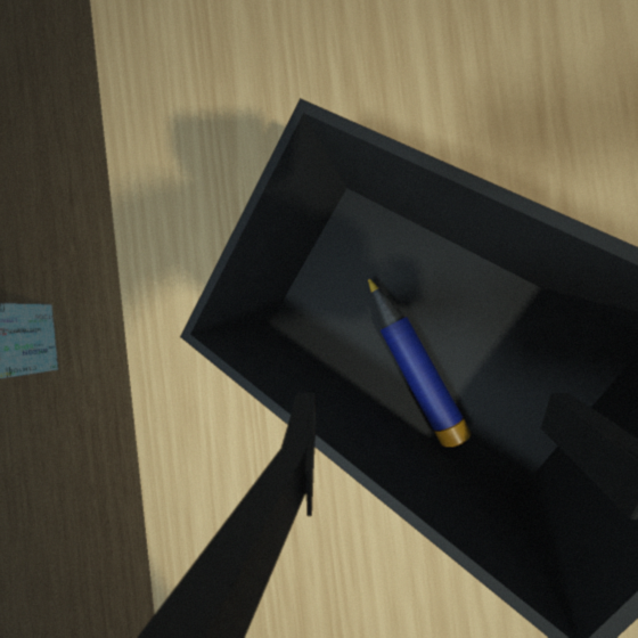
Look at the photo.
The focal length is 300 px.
Straight-line distance, gripper fingertips to the bin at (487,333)? Use m. Answer in JSON.
Answer: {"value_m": 0.106}
The marker within 0.037 m of the fingers' ends? Answer in JSON.
Answer: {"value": false}
Is pixel (140,271) positioned to the left or right of the gripper in this frame? Answer in JSON.
Answer: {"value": "left"}
Compared with the jaws, is pixel (329,50) on the left or the right? Answer in JSON.
Answer: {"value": "left"}
